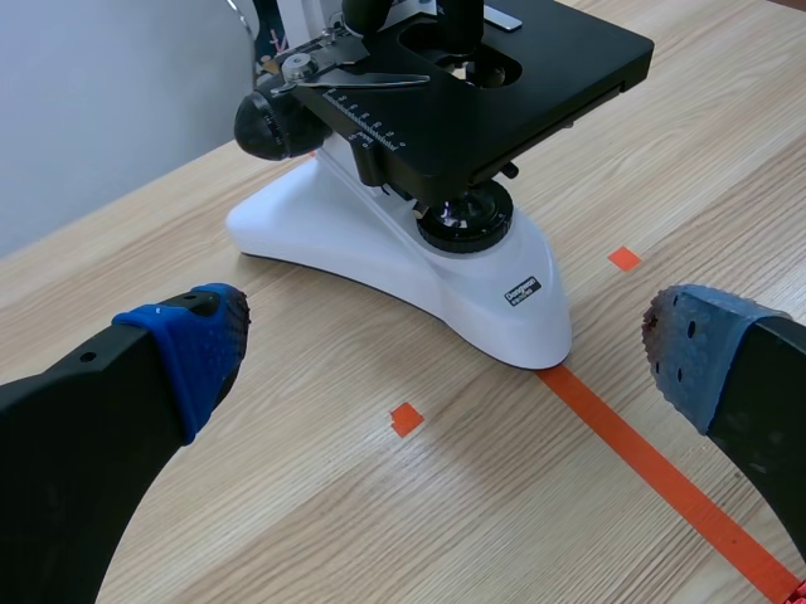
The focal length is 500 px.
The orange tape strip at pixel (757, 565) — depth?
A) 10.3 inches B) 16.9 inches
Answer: A
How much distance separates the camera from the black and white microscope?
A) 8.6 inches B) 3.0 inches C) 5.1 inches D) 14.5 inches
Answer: A
